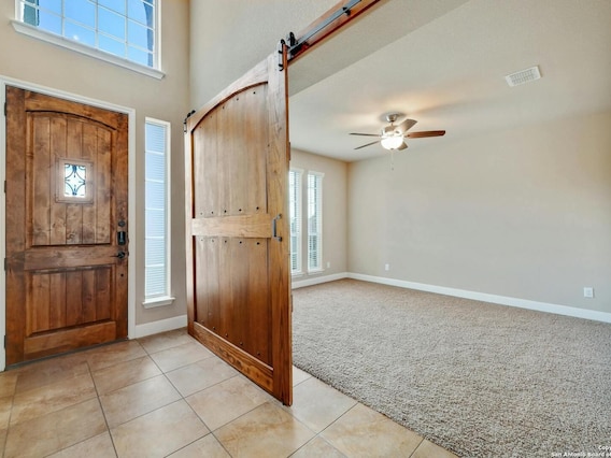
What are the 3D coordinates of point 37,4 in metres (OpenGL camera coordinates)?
(-2.44, 2.04, -2.46)

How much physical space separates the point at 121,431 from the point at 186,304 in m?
1.67

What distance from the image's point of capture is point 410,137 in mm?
3837

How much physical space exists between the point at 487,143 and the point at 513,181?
73 cm

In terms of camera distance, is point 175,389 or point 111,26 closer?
point 175,389

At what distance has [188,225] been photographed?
297 centimetres

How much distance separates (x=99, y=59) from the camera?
8.85 feet

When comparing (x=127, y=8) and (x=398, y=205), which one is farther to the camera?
(x=398, y=205)

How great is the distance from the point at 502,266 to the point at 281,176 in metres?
4.27

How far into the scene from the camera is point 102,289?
273cm

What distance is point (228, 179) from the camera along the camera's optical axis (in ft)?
7.94

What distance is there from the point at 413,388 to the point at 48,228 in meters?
3.38

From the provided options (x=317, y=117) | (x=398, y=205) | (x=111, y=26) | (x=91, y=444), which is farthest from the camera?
(x=398, y=205)

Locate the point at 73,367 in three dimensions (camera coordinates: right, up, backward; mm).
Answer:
(-1996, -1188, -2334)

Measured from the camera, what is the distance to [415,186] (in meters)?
5.45

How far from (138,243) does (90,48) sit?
6.34ft

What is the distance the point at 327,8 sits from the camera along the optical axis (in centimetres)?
170

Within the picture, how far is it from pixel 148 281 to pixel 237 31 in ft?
8.70

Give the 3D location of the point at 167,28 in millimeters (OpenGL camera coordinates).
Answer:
(-1588, 2298, -3135)

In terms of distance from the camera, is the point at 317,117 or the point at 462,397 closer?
the point at 462,397

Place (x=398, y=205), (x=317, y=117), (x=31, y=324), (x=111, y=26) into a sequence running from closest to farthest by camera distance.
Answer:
1. (x=31, y=324)
2. (x=111, y=26)
3. (x=317, y=117)
4. (x=398, y=205)

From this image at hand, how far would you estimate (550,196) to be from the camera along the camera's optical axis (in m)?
4.09

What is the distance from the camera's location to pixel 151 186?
3.04 metres
